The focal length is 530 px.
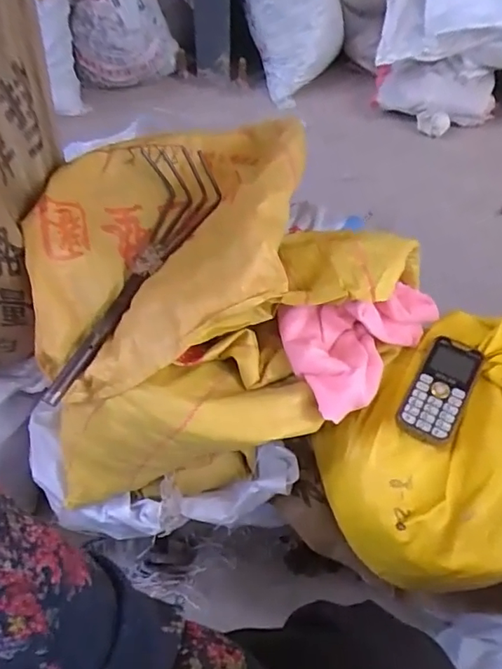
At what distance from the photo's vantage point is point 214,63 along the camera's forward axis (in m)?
1.774

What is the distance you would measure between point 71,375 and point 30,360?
6.93 inches

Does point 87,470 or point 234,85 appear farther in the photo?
point 234,85

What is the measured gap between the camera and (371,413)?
57.5 centimetres

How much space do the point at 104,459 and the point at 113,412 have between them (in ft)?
0.223

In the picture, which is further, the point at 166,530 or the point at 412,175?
the point at 412,175

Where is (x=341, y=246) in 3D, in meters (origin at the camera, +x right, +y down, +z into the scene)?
(0.099, -0.097, 0.582)

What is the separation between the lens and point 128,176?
0.640m

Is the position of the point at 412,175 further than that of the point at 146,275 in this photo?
Yes

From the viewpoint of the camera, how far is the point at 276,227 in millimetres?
491

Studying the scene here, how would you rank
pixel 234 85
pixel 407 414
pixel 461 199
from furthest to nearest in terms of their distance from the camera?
pixel 234 85 > pixel 461 199 > pixel 407 414

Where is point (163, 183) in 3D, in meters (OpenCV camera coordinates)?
(-0.106, -0.183, 0.643)

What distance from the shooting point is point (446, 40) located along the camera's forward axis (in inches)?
68.20

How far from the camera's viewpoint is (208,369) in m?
0.572

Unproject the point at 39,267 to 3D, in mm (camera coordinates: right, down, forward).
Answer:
(-216, -68, 542)

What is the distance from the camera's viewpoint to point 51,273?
547 mm

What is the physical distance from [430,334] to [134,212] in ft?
1.231

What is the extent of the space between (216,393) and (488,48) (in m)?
1.757

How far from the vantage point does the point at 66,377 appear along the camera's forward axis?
21.13 inches

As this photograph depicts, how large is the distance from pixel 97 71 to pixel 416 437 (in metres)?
1.584

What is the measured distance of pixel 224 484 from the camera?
0.671 metres

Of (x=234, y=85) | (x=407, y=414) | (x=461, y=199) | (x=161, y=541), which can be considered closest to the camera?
(x=407, y=414)

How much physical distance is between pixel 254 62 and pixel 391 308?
1.502 metres
